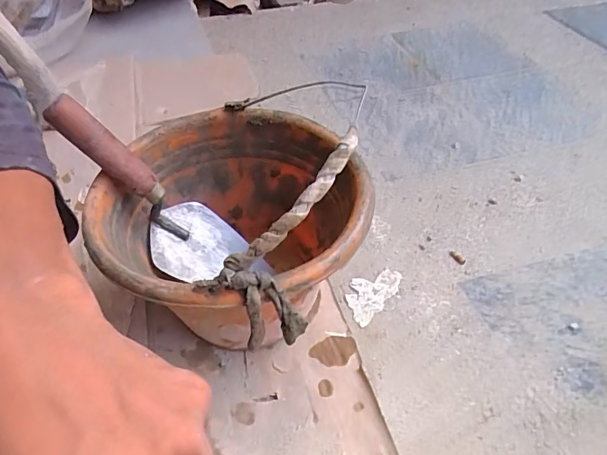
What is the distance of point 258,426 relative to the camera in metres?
0.433

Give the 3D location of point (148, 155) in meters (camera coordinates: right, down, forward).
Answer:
(-0.164, -0.076, 0.469)

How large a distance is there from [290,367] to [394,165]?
23.51 inches

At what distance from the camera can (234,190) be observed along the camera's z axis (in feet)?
1.742

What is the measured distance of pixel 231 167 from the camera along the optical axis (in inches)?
20.28

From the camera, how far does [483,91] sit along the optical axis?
1.221 meters

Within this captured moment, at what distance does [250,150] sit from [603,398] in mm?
571

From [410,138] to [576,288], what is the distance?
0.449 metres

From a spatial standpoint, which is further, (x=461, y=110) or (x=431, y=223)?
(x=461, y=110)

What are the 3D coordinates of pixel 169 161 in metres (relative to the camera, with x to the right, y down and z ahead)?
(-0.146, -0.071, 0.482)

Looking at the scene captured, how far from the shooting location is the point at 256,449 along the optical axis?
41.8 centimetres

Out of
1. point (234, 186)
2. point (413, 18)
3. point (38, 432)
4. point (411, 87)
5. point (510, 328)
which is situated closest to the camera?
point (38, 432)

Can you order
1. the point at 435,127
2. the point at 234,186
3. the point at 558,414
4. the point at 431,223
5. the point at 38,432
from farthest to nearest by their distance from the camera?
the point at 435,127
the point at 431,223
the point at 558,414
the point at 234,186
the point at 38,432

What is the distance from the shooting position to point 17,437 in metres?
0.137

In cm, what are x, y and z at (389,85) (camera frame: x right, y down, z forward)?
(22.7, -37.7, 121.9)

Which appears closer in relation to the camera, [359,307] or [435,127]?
[359,307]

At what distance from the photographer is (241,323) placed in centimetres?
41.1

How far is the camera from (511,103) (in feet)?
3.905

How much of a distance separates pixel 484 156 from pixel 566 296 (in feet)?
1.199

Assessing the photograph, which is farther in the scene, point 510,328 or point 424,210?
point 424,210

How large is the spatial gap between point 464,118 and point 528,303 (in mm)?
526

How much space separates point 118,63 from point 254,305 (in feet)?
2.481

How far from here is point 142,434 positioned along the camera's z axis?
0.151m
